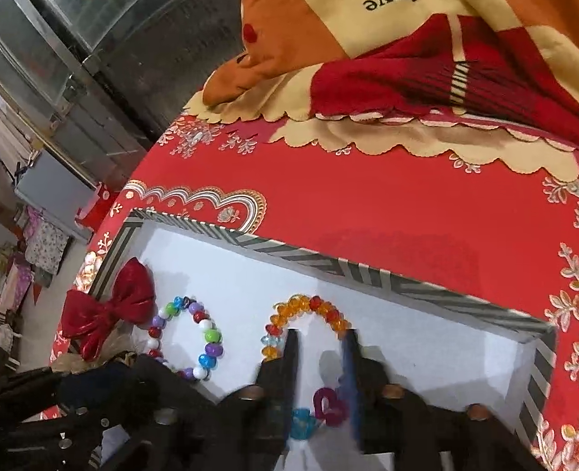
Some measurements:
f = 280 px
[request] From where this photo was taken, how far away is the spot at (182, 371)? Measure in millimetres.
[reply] 166 millimetres
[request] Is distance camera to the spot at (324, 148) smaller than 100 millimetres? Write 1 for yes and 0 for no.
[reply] 0
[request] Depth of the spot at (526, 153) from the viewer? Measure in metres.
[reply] 0.150 metres
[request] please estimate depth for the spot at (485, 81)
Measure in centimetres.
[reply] 17.3 centimetres
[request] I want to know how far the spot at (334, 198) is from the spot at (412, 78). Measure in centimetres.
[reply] 13.4 centimetres
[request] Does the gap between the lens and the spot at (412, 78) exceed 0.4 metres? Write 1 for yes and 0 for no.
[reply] 0
